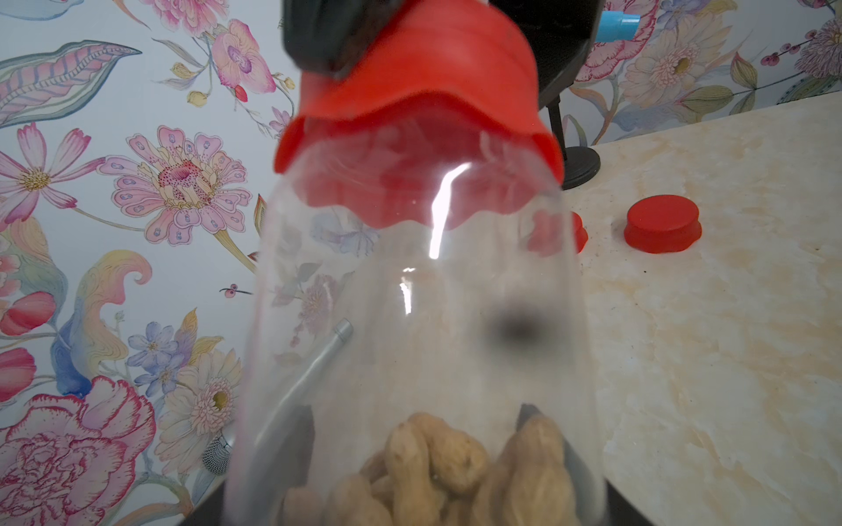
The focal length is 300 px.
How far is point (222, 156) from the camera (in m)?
0.42
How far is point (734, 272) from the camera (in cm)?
29.5
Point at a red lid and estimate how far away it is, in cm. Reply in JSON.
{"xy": [665, 227], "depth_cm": 33.3}
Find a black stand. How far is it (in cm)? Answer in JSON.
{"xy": [583, 165], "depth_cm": 50.3}
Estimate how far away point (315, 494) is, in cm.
10.6
